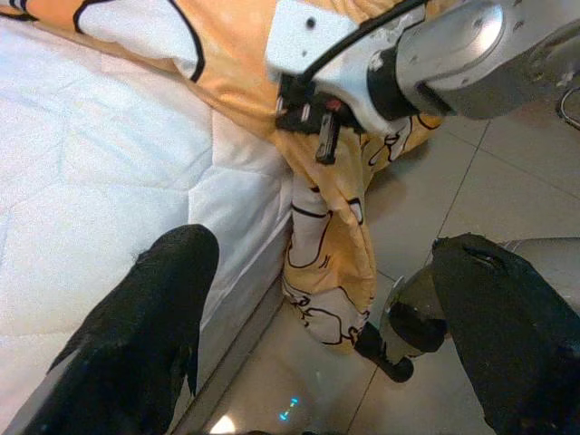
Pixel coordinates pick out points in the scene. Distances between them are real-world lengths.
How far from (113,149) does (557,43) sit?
0.940 feet

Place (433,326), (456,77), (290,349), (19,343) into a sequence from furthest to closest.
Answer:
(290,349) > (433,326) > (19,343) > (456,77)

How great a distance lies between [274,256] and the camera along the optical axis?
0.46 metres

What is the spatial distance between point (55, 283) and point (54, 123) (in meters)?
0.13

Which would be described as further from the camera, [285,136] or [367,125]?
[285,136]

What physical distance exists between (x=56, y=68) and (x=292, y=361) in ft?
2.27

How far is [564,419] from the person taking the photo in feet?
0.21

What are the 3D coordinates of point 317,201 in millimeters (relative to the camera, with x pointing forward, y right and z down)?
(380, 26, -15)

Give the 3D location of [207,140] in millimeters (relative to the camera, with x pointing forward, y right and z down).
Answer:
(318, -73, -65)

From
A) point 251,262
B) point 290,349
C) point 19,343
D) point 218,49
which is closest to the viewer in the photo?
point 19,343

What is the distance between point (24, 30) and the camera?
324 mm

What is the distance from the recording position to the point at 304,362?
0.80 meters

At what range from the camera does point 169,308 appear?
0.235 ft

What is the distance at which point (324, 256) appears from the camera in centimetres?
48.3

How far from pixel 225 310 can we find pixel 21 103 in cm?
25.3

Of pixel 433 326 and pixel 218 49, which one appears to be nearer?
pixel 218 49

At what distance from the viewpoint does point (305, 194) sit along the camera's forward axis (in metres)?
0.38

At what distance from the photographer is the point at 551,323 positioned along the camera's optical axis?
63 millimetres

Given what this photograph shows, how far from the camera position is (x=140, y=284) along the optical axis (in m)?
0.07

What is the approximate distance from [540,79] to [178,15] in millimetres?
262

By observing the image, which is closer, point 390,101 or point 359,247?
point 390,101

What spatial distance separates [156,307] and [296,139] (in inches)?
10.38

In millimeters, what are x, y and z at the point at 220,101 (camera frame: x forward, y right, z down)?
(308, -61, -97)
